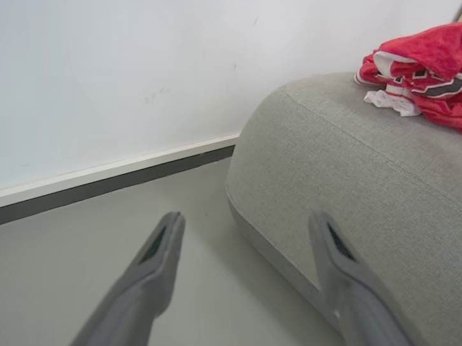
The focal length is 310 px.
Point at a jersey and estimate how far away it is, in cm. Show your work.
Location: (442, 74)
Endpoints: (435, 26), (435, 123)
Span in pixels = 123 - 26 = 97 px
Real span ≈ 11.8 cm
Distance = focal length · real span / span in pixels = 310 · 11.8 / 97 = 37.7 cm
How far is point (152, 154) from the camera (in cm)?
69.7
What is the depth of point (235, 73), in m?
0.71
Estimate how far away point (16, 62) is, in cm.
42.2
